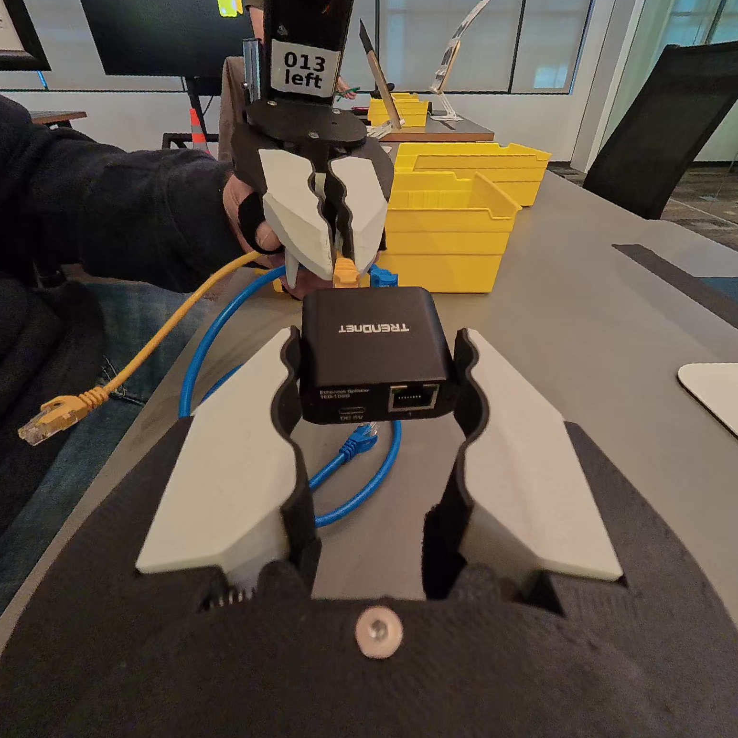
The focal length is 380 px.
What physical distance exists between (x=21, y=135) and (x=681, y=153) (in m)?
1.350

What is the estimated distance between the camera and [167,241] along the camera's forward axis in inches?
12.73

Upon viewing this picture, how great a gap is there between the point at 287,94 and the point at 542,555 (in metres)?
0.288

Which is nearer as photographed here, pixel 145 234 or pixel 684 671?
pixel 684 671

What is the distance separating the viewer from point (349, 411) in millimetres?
128

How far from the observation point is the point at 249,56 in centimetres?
159.4

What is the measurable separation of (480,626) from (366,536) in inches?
7.24

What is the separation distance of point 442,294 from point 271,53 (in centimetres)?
30.5

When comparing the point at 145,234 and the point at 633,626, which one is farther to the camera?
the point at 145,234

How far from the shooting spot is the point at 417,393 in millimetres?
125

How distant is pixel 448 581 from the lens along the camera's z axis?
0.201m

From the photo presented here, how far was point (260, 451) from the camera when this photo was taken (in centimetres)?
8.2

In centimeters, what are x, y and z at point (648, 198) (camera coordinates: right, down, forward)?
(78.0, -47.3, 105.8)

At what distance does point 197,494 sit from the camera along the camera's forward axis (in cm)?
7.3

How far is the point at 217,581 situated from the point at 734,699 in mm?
71

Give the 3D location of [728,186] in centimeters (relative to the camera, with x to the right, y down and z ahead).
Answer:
(373.0, -189.3, 391.7)

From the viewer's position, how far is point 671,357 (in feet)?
1.188

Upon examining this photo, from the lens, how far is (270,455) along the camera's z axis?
8.1cm

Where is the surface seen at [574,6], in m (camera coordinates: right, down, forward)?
(2.179, -3.823, 4.024)

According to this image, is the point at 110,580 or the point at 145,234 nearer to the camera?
the point at 110,580

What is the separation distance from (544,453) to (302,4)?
24.8cm
